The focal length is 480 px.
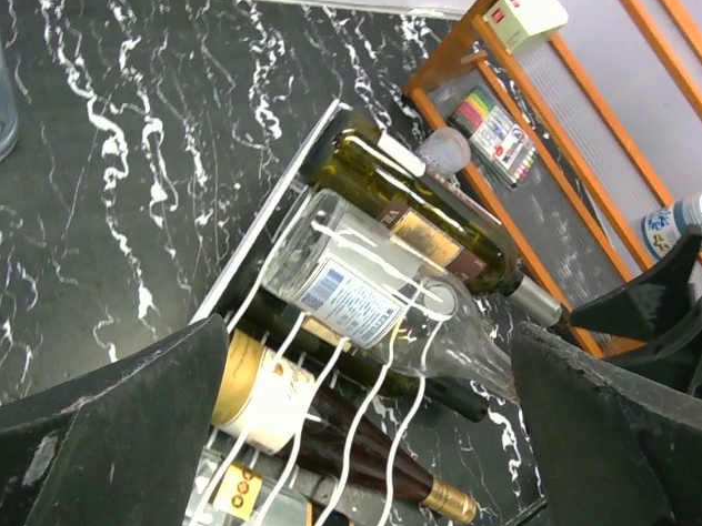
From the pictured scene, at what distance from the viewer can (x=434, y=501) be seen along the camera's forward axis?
45.0 cm

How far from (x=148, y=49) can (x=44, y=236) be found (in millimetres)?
238

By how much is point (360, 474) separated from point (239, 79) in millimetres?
448

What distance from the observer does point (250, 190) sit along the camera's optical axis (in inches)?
20.61

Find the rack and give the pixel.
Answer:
[268, 224]

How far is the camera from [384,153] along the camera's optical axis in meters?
0.380

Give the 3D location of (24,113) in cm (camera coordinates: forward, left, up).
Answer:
(44.8, 29.7, 13.6)

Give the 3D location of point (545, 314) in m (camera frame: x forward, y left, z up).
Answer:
(0.452, -0.188, -0.050)

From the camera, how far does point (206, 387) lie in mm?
132

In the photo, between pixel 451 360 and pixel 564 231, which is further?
pixel 564 231

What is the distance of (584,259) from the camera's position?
737 mm

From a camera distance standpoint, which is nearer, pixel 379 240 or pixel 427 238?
pixel 379 240

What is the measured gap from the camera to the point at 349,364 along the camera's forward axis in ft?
1.436

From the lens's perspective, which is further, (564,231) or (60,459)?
(564,231)

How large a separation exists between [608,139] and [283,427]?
0.524 metres

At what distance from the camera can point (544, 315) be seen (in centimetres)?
45.3

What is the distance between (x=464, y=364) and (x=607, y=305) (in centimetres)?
13.0

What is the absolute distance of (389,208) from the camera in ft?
1.269
